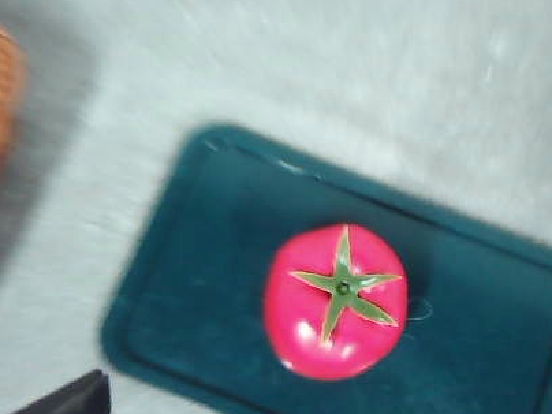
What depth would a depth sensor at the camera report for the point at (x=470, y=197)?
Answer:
~37.7 centimetres
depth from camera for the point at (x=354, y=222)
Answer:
~37.6 centimetres
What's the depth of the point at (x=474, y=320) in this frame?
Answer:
~35.6 centimetres
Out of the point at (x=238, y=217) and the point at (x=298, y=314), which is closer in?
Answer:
The point at (x=298, y=314)
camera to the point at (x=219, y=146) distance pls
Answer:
~39.2 centimetres
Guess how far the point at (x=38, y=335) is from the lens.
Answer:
~37.5 centimetres
